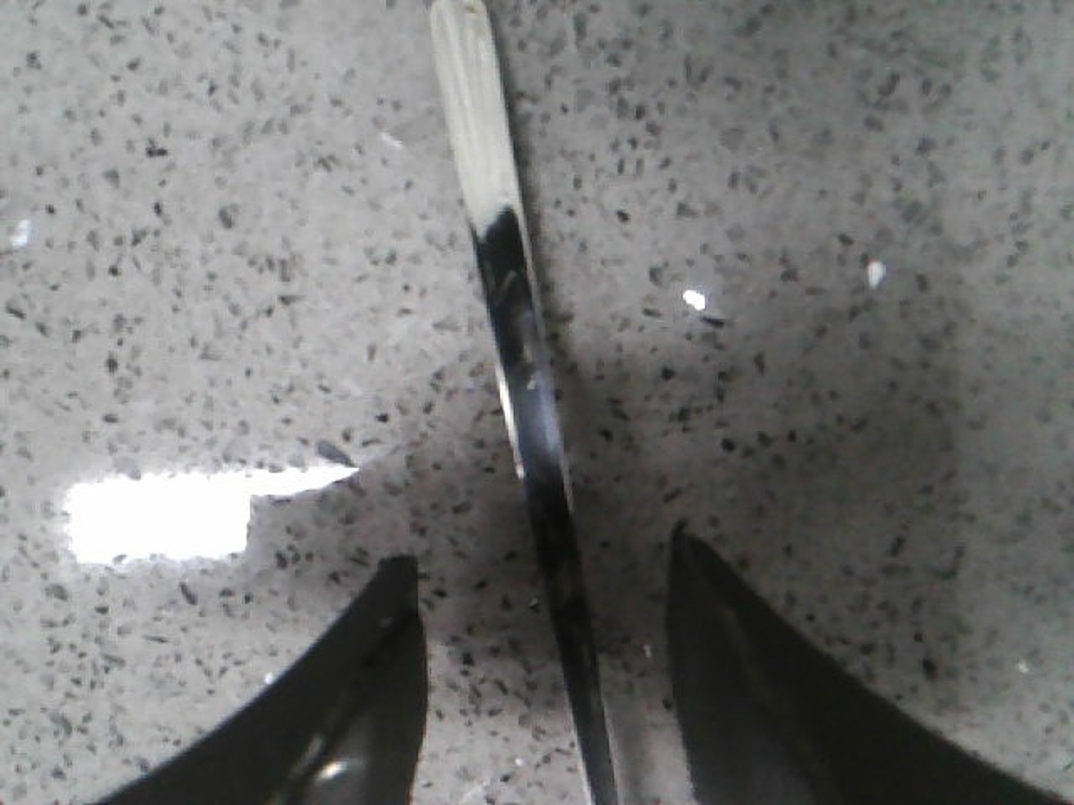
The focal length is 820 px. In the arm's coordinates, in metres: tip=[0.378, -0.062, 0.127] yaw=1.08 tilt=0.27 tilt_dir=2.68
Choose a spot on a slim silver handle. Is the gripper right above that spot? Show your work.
Slim silver handle: at (522, 421)
Spot straight below the gripper: (552, 575)
Error right in the image ≈ -0.004 m
Error up in the image ≈ 0.025 m
Image right, in the arm's axes = (cos(yaw), sin(yaw)) = (cos(1.08), sin(1.08)) = (0.471, 0.882)
Image up, in the arm's axes = (-sin(yaw), cos(yaw)) = (-0.882, 0.471)
Move = error right × image right + error up × image up = -0.004 × (0.471, 0.882) + 0.025 × (-0.882, 0.471) = (-0.024, 0.008) m
New position = tip + move = (0.378, -0.062) + (-0.024, 0.008) = (0.354, -0.054) m
Length of the move = √((-0.024)² + 0.008²) = 0.025 m
Lined up (within 0.02 m)? 0.025 ≥ 0.02, so no
